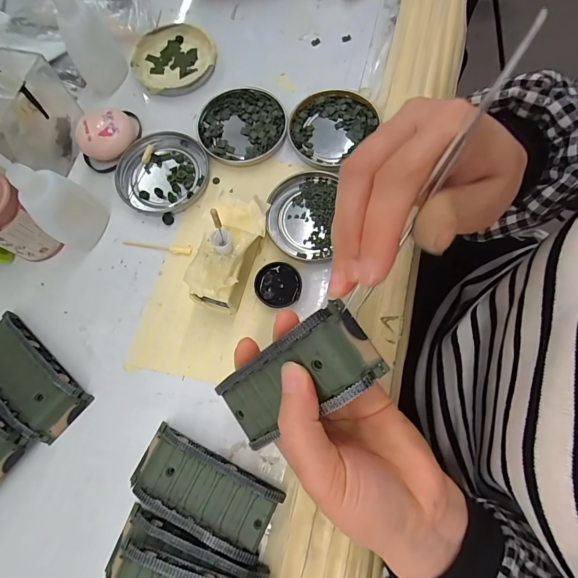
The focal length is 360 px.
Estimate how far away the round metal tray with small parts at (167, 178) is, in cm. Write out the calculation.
Edge pixels: (114, 173), (209, 173)
True size ≈ 8.2 cm
Size in the image = 209 − 114 = 95 px
Depth = focal length × true size ÷ size in the image = 360 × 8.2 ÷ 95 = 31.1 cm
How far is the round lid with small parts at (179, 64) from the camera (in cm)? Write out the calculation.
Edge pixels: (131, 58), (216, 58)
True size ≈ 8.3 cm
Size in the image = 216 − 131 = 85 px
Depth = focal length × true size ÷ size in the image = 360 × 8.3 ÷ 85 = 35.2 cm
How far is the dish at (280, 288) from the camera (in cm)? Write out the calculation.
Edge pixels: (254, 285), (302, 285)
True size ≈ 3.8 cm
Size in the image = 302 − 254 = 48 px
Depth = focal length × true size ÷ size in the image = 360 × 3.8 ÷ 48 = 28.5 cm
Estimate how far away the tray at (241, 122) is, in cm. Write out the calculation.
Edge pixels: (197, 127), (286, 127)
True size ≈ 8.0 cm
Size in the image = 286 − 197 = 89 px
Depth = focal length × true size ÷ size in the image = 360 × 8.0 ÷ 89 = 32.4 cm
